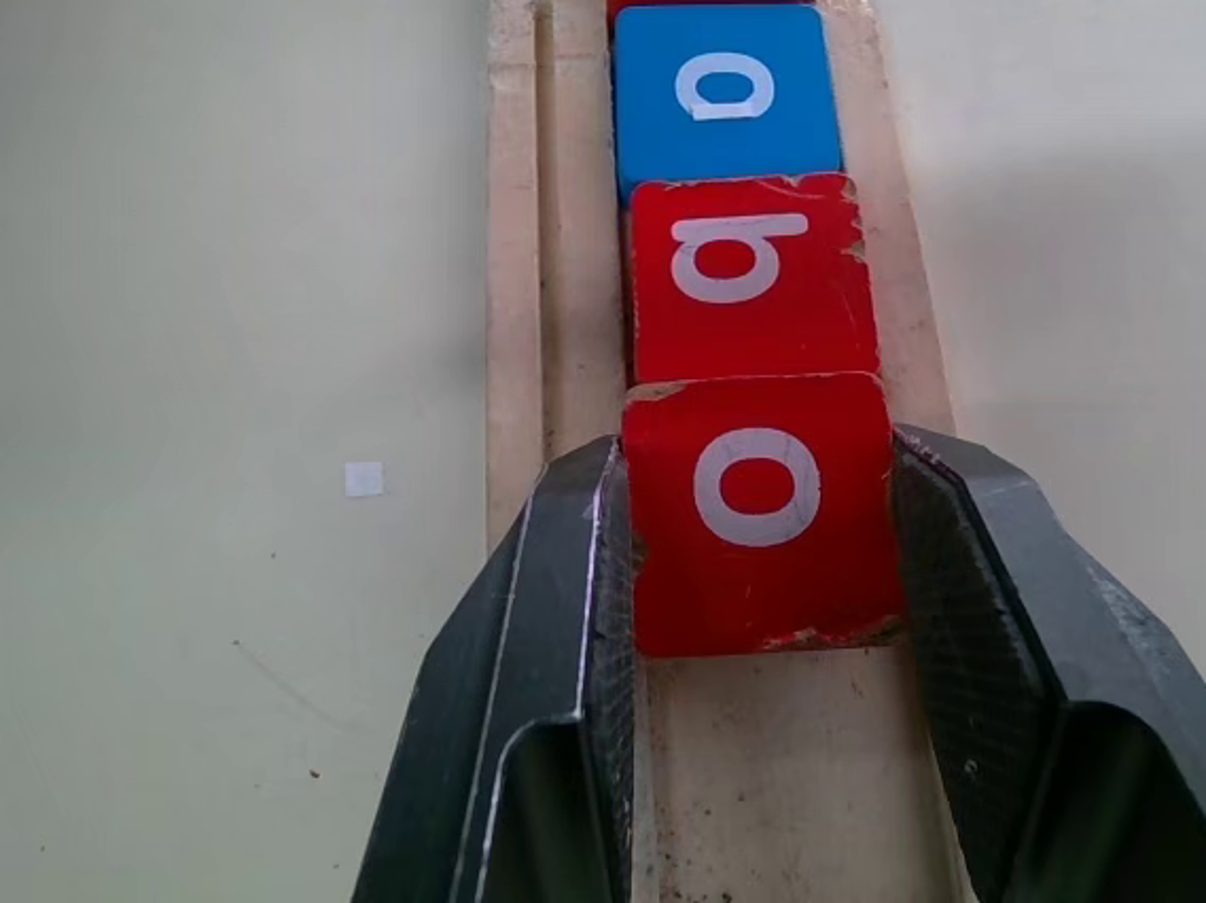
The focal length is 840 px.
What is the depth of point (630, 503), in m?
0.094
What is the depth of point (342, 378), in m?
0.119
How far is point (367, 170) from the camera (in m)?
0.130
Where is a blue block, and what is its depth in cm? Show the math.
Location: (700, 71)
Edges: (616, 105), (830, 78)
Size in the image = √((830 − 616)² + (105 − 78)²) = 216 px
True size ≈ 3.2 cm
Depth = focal length × true size / size in the image = 840 × 3.2 / 216 = 12.4 cm
